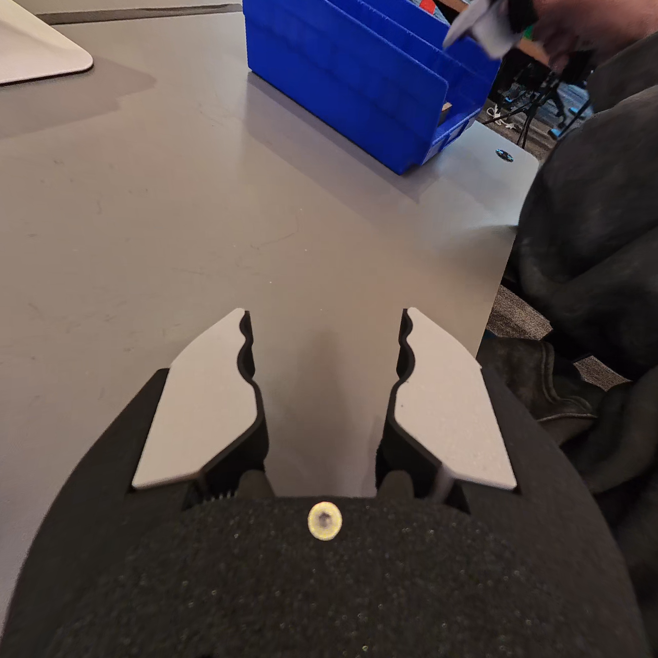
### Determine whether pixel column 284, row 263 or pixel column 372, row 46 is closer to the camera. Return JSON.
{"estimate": "pixel column 284, row 263"}

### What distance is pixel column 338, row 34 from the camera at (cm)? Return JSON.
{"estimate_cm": 29.0}

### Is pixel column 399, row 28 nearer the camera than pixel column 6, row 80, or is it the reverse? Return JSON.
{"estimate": "pixel column 6, row 80"}

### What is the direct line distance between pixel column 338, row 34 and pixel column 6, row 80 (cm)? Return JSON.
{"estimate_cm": 31.4}

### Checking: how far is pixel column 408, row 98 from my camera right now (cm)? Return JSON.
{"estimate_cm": 29.1}

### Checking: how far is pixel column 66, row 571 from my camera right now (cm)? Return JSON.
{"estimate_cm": 4.6}

